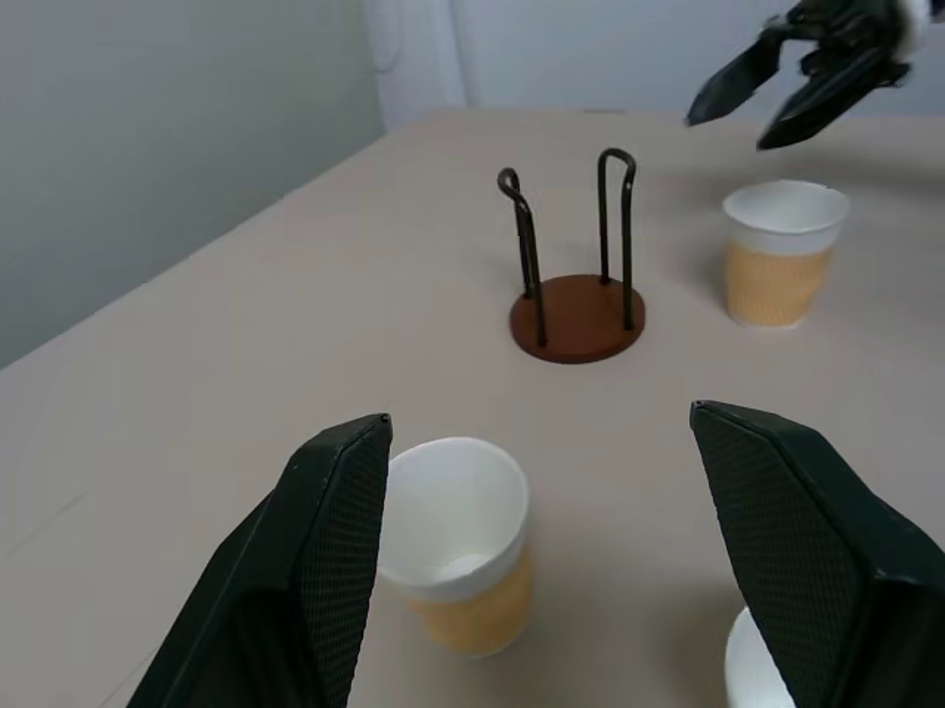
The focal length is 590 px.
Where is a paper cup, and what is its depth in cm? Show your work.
Location: (454, 553)
Edge pixels: (454, 438), (454, 649)
Size in pixels = 649 − 438 = 211 px
Physical size ≈ 9.1 cm
Depth = focal length × physical size ÷ size in pixels = 590 × 9.1 ÷ 211 = 25.4 cm
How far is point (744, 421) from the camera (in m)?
0.086
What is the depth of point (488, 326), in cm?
44.0
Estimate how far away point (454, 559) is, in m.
0.256
